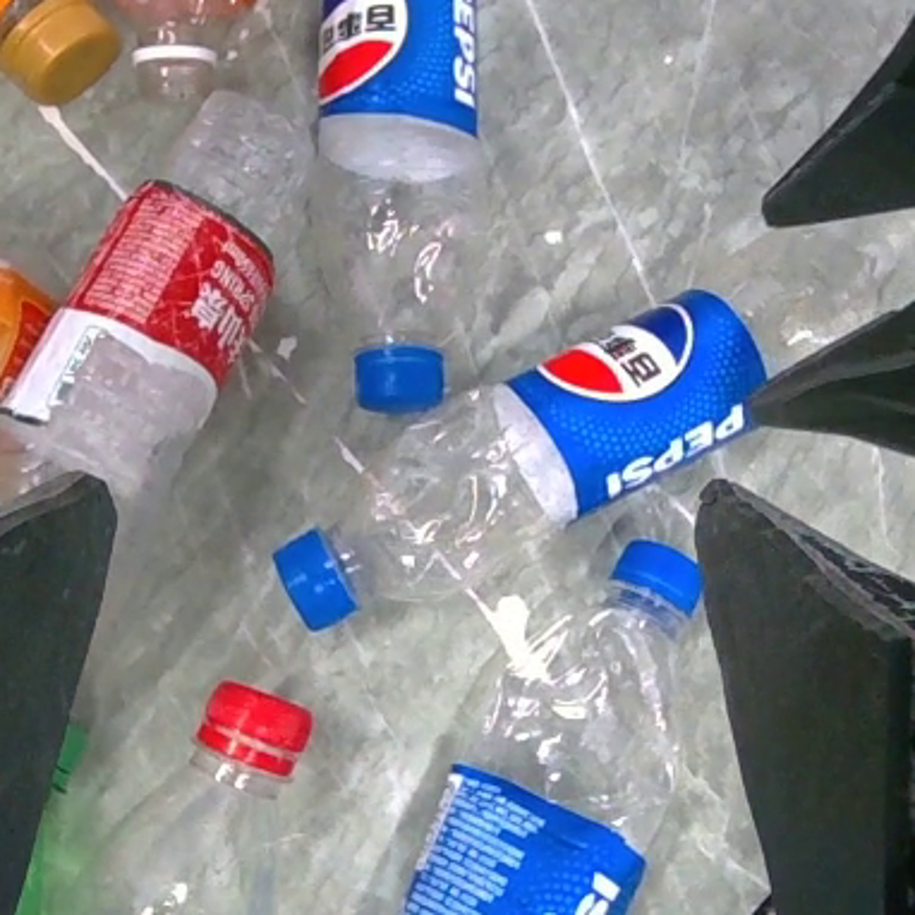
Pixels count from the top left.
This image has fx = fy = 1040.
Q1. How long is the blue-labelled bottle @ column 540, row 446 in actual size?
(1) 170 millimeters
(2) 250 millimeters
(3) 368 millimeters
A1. 1

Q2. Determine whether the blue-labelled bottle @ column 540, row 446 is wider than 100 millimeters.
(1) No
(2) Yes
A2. 1

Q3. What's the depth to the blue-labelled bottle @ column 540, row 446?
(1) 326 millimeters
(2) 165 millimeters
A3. 1

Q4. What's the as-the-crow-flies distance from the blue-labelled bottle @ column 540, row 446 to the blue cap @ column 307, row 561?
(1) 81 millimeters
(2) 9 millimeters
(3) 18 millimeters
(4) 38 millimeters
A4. 1

